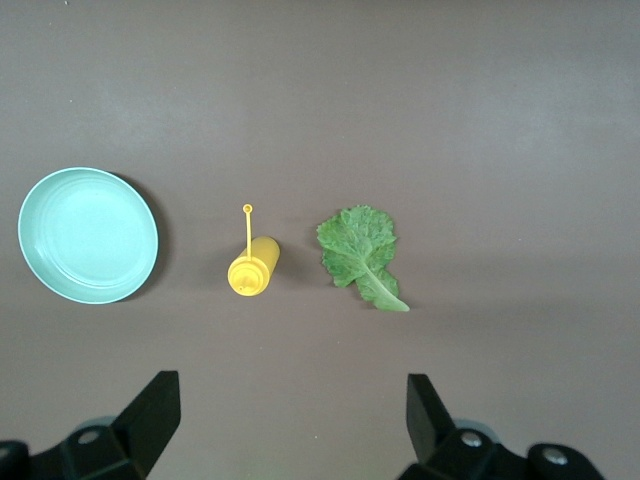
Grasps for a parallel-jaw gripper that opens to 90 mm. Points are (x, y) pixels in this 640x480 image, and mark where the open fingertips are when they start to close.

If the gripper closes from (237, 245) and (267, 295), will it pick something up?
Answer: Yes

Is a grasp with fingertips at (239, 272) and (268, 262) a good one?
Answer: No

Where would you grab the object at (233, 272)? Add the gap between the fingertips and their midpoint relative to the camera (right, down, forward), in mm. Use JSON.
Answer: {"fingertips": [[214, 273], [287, 259]], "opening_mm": 88, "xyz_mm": [-84, 30, 455]}

